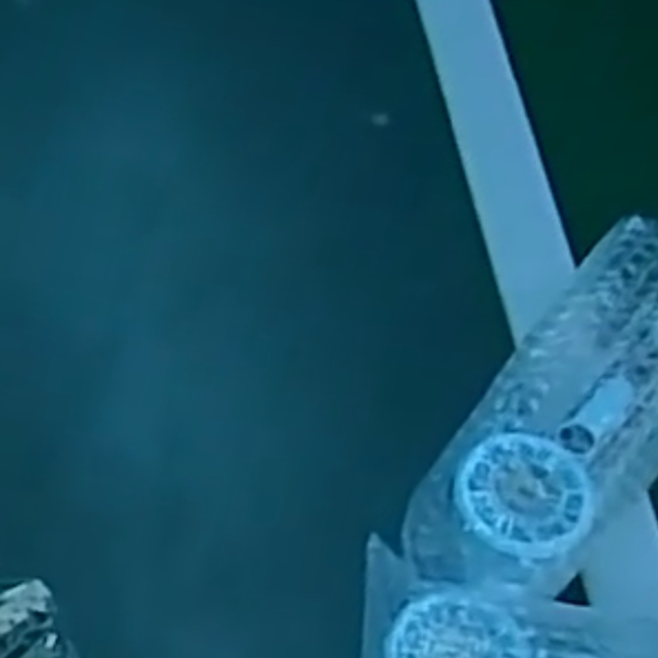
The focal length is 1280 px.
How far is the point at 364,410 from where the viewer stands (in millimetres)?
607

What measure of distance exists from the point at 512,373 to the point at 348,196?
0.15 m

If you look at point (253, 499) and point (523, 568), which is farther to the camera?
point (253, 499)

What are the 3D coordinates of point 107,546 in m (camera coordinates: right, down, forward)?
(-0.105, 0.103, 0.598)

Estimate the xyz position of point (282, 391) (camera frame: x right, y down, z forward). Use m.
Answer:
(-0.023, 0.031, 0.632)

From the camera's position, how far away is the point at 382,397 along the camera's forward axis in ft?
1.98

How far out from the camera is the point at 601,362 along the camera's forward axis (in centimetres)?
55.4

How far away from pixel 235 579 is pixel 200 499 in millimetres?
49

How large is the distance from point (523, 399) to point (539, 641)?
0.11 meters

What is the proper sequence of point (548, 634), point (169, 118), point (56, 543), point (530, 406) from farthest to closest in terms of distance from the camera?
point (169, 118), point (56, 543), point (530, 406), point (548, 634)

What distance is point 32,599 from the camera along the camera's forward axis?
55.8cm

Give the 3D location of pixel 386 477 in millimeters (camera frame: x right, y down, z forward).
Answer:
(26, 68, 583)

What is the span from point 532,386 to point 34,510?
24.6cm

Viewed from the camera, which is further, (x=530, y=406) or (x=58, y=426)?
(x=58, y=426)

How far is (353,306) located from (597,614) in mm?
205

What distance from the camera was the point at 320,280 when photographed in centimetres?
64.8

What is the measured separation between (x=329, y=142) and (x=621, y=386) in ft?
0.75

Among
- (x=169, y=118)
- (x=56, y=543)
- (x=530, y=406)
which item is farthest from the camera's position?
(x=169, y=118)

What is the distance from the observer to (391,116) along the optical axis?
27.37 inches

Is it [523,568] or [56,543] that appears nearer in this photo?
[523,568]

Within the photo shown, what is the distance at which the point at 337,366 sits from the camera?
0.62 meters

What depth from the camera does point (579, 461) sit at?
54.0cm

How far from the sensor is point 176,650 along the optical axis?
562 mm
